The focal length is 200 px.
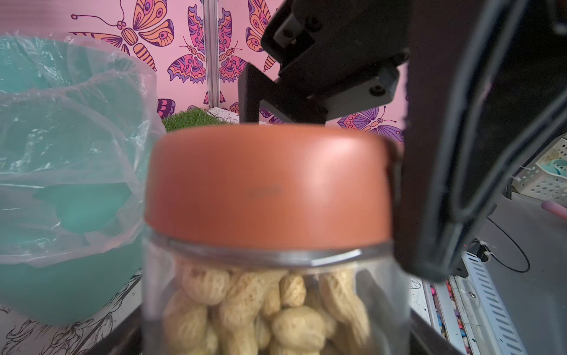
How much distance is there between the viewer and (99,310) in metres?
0.27

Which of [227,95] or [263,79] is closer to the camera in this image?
[263,79]

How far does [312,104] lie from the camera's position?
13.8cm

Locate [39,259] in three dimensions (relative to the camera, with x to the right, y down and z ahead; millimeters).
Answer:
(-186, 63, 157)

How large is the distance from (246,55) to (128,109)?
60.7 cm

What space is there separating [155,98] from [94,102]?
0.224ft

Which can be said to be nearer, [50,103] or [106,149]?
[50,103]

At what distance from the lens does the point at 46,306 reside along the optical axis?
0.21 meters

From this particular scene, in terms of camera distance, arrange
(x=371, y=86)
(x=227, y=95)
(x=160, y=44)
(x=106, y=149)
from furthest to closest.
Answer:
(x=227, y=95)
(x=160, y=44)
(x=106, y=149)
(x=371, y=86)

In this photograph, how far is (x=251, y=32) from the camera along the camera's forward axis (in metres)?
0.66

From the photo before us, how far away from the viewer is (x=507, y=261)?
1.344 feet

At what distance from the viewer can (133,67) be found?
21.2cm

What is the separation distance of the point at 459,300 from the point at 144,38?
859mm

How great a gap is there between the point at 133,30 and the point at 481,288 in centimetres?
89.8

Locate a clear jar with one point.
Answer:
(276, 277)

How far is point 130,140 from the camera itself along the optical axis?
7.81 inches

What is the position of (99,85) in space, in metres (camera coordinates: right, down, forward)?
(-0.148, -0.070, 0.168)

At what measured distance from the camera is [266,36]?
0.12 m
